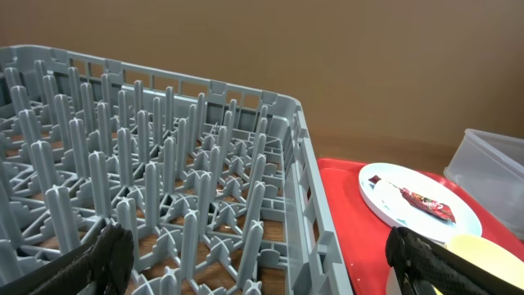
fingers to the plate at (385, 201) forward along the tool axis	27.1 cm.
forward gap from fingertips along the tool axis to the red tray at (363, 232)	20.2 cm.
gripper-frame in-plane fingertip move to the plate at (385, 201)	19.5 cm right, then 18.9 cm down.
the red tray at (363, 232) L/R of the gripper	Right.
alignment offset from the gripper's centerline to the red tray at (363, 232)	13.6 cm right, then 18.8 cm down.
